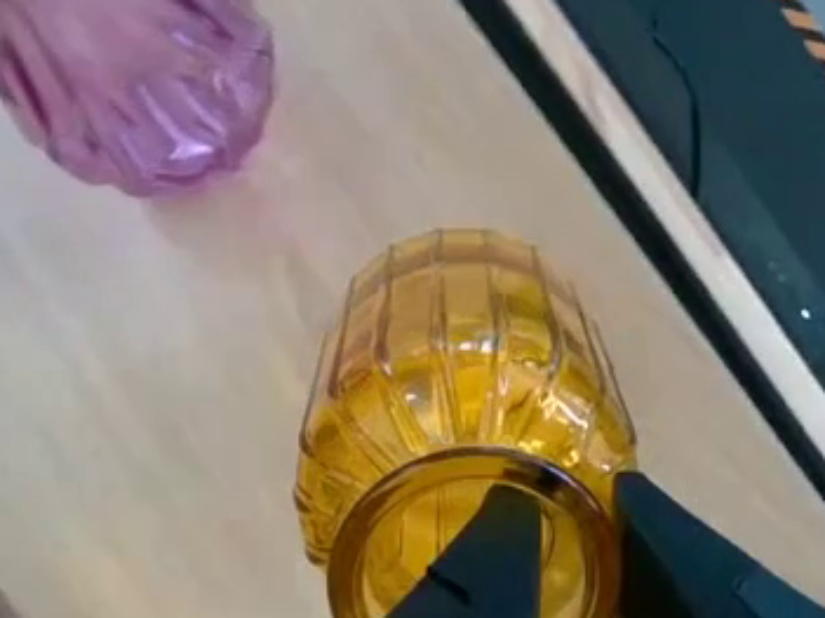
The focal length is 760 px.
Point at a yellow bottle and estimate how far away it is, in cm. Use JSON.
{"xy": [466, 402], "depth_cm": 10.2}
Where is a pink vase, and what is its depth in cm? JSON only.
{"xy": [125, 52], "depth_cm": 14.9}
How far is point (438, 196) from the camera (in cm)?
21.4
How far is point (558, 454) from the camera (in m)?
0.10
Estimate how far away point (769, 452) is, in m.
0.22
